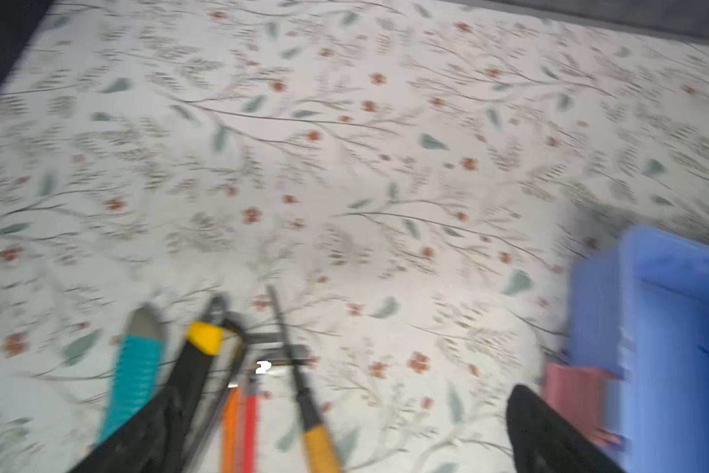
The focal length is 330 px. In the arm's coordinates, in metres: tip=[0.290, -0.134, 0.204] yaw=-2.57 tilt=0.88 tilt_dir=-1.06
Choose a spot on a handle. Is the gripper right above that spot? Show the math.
Handle: at (321, 454)
Where the gripper would land: (323, 385)
Error right in the image ≈ -0.001 m
Error up in the image ≈ -0.042 m
Image right, in the arm's axes = (cos(yaw), sin(yaw)) = (cos(-2.57), sin(-2.57)) = (-0.841, -0.541)
Image up, in the arm's axes = (-sin(yaw), cos(yaw)) = (0.541, -0.841)
Move = error right × image right + error up × image up = -0.001 × (-0.841, -0.541) + (-0.042) × (0.541, -0.841) = (-0.022, 0.036) m
New position = tip + move = (0.290, -0.134) + (-0.022, 0.036) = (0.268, -0.098) m
Distance to move = √((-0.022)² + 0.036²) = 0.042 m
Lined up (within 0.02 m)? 0.042 ≥ 0.02, so no
